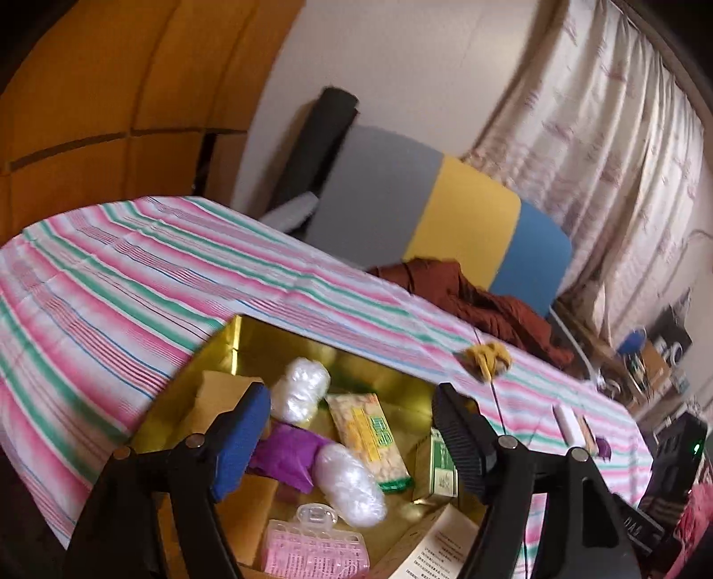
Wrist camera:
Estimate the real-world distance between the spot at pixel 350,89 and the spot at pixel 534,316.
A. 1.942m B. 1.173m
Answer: B
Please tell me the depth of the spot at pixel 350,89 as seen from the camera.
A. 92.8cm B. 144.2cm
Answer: A
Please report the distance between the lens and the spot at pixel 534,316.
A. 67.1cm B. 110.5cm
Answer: A
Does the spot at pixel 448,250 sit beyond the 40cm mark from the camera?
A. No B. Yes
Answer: B
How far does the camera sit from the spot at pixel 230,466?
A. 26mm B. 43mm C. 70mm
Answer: C
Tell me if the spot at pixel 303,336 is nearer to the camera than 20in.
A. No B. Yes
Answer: B
